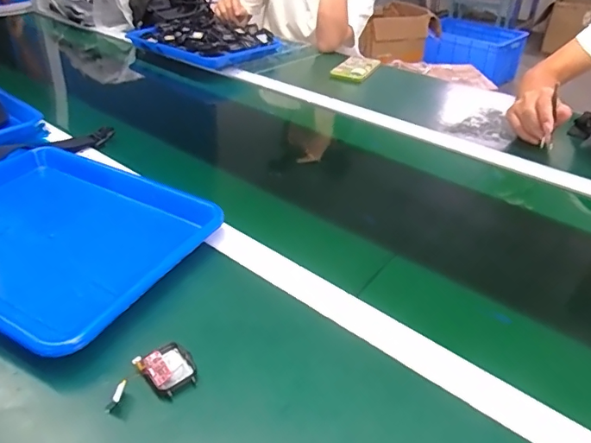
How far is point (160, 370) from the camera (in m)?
0.415
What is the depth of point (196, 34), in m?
1.139
